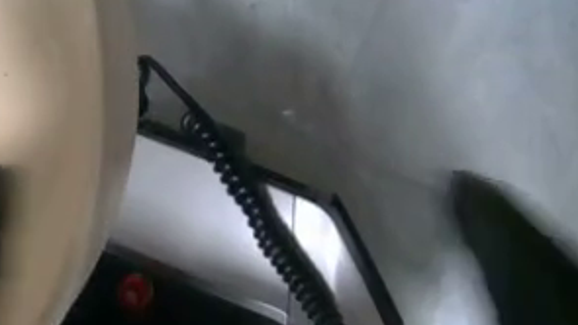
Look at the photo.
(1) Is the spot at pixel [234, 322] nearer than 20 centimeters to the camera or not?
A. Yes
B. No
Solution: B
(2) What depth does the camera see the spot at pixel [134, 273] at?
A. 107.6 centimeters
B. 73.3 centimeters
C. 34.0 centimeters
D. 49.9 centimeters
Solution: D
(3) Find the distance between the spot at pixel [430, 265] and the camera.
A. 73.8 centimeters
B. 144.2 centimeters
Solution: A
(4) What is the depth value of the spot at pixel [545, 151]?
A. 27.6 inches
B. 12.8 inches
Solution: A
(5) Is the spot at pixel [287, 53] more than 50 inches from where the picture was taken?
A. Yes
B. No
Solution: B
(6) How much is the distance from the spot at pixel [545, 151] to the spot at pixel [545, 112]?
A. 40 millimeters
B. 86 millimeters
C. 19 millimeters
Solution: A
